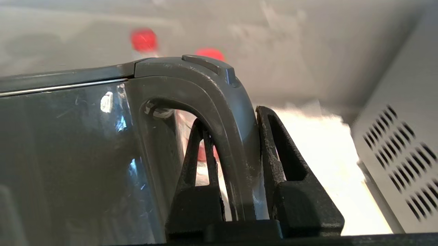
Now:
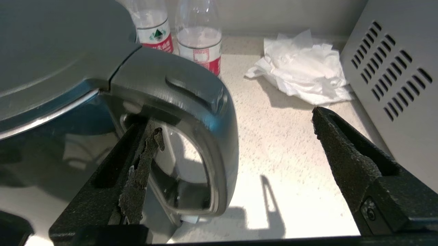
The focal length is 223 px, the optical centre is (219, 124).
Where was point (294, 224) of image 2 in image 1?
out of view
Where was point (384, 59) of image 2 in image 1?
[402, 148]
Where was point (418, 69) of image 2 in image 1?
out of view
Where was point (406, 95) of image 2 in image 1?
[435, 195]
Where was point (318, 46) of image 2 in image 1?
[327, 119]
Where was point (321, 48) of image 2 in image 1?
[330, 120]
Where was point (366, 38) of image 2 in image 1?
[380, 121]
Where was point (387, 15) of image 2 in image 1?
[401, 103]
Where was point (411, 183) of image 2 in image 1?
on the gripper
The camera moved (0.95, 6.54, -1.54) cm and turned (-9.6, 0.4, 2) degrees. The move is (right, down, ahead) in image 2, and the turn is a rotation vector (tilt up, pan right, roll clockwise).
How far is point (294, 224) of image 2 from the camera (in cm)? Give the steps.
Match in image 1: out of view, so can't triangulate
Depth by eye ≈ 27.2 cm
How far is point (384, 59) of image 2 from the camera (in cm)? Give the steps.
Match in image 1: (402, 148)
Lens distortion: small
Without the rotation = (402, 148) rotated by (9.6, -0.4, -2) degrees = (399, 104)
Shift in y = 104 - 59 = 45 px
Pixels from centre = 104 - 124 = -20 px
Depth = (focal length * move down - pixels from centre * move ahead) / shift = (223 * 6.54 - (-20) * (-1.54)) / 45 = (1458.42 - 30.8) / 45 = 1427.62 / 45 = 31.7 cm
